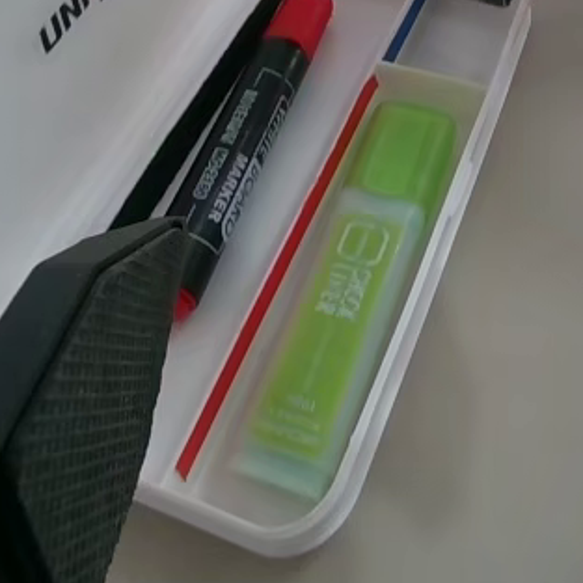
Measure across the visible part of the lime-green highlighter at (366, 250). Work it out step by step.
Physical size ≈ 12.2 cm
Endpoints: (275, 487), (422, 106)
Apparent size = sqrt((422 - 275)^2 + (487 - 106)^2) = 408 px
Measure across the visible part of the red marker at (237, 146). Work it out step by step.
Physical size ≈ 1.8 cm
Endpoints: (211, 133), (264, 160)
Apparent size = sqrt((264 - 211)^2 + (160 - 133)^2) = 59 px
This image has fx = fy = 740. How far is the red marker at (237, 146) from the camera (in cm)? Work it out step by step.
Depth = focal length * physical size / apparent size = 740 * 1.8 / 59 = 22.6 cm
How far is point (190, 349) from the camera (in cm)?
20.4
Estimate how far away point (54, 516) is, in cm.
6.2
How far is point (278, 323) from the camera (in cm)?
20.9
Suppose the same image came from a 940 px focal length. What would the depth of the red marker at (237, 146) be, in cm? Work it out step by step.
Depth = focal length * physical size / apparent size = 940 * 1.8 / 59 = 28.7 cm
